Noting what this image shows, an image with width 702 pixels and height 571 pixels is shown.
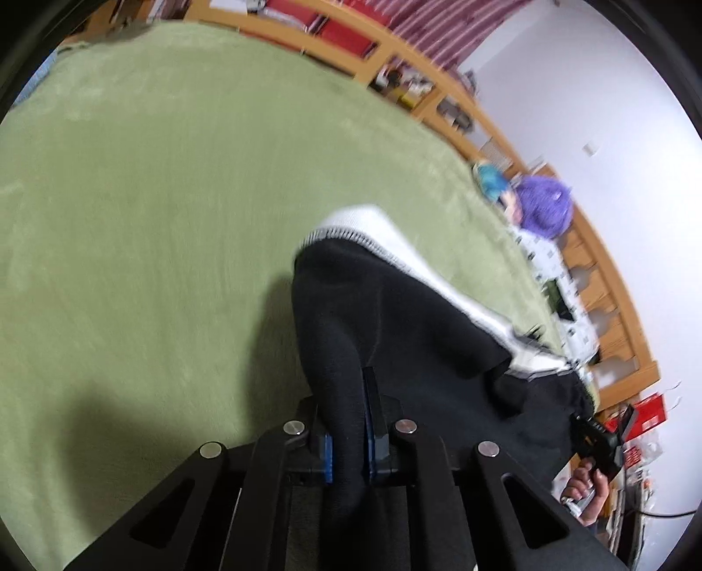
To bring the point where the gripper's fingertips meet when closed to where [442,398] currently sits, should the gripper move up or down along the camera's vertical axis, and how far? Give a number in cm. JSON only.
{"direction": "down", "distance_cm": 4.2}

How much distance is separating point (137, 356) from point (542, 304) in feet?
3.342

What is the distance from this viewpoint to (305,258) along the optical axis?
6.16 inches

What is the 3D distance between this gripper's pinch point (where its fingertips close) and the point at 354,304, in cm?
3.8

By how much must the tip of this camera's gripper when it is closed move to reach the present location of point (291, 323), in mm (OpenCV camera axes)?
(-40, -23, 62)

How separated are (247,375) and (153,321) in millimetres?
68

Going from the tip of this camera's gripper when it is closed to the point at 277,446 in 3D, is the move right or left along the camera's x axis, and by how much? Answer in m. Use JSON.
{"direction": "left", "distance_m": 0.019}

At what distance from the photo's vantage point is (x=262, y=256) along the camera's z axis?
0.671 feet

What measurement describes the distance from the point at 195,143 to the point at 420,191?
1.339 feet

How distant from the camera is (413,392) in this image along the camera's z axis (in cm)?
19.3

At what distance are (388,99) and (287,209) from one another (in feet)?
5.426

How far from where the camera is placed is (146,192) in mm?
163

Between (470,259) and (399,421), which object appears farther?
(470,259)

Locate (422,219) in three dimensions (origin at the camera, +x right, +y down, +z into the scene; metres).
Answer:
(0.125, -0.143, 0.419)

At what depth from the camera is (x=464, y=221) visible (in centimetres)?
57.2

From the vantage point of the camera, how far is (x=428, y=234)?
409 millimetres

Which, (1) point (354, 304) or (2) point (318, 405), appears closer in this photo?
(2) point (318, 405)

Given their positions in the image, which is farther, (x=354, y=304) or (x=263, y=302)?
(x=263, y=302)

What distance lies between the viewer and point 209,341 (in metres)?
0.151

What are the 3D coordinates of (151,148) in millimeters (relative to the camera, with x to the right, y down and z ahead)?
(-193, -156, 180)

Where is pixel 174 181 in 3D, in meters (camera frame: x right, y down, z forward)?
(-0.151, -0.110, 0.183)

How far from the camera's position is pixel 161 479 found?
95mm

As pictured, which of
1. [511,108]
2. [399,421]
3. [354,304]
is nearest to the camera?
[399,421]

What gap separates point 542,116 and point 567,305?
1.405m

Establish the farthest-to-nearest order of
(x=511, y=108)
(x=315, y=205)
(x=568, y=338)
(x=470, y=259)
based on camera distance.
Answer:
1. (x=511, y=108)
2. (x=568, y=338)
3. (x=470, y=259)
4. (x=315, y=205)

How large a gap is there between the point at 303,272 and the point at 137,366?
11.4cm

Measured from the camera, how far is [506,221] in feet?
3.170
